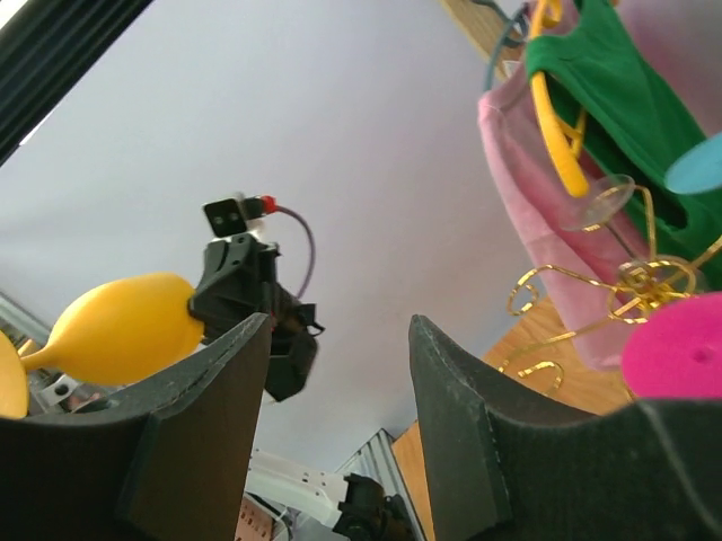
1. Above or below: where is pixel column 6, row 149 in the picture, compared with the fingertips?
Above.
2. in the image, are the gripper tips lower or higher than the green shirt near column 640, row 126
Lower.
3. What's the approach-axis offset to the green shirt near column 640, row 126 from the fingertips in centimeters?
30.9 centimetres forward.
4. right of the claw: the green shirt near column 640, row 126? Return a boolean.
true
